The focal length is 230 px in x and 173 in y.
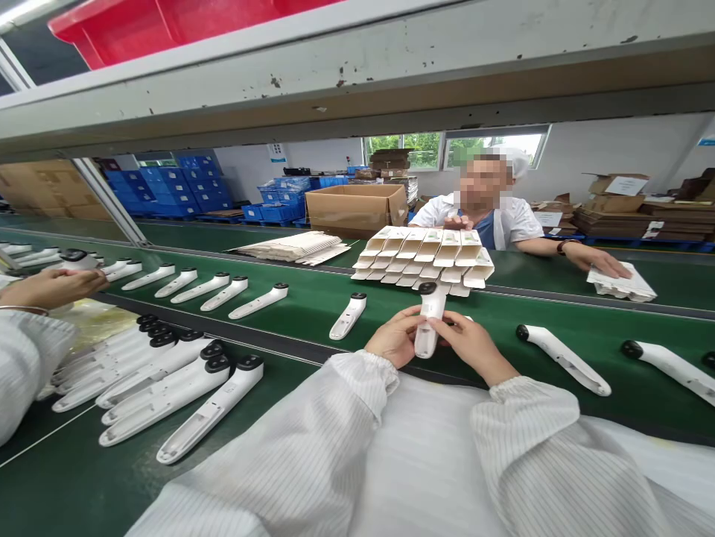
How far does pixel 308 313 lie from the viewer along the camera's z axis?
53.7 cm

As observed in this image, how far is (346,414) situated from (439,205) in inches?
37.60

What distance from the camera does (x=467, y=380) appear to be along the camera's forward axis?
13.13 inches

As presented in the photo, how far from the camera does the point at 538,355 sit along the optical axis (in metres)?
0.381

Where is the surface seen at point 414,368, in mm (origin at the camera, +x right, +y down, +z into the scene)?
(91, 211, 367)

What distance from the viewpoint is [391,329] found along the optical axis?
33.5cm

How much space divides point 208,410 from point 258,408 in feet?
0.196

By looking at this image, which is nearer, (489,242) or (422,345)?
(422,345)

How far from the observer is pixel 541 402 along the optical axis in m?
0.220

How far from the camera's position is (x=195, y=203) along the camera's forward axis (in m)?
4.947

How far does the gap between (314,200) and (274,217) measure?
3.340 m

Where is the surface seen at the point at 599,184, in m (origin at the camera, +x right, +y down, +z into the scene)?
(2.952, -1.350, 2.513)

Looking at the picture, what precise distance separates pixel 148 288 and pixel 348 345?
2.085 ft

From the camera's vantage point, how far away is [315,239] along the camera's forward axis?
87.8 centimetres

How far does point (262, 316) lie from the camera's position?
1.782 ft

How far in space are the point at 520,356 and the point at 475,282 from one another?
0.687 feet

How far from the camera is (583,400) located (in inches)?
12.53

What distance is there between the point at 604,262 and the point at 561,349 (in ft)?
1.411

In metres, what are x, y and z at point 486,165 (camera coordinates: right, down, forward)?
(0.460, -0.486, 0.771)
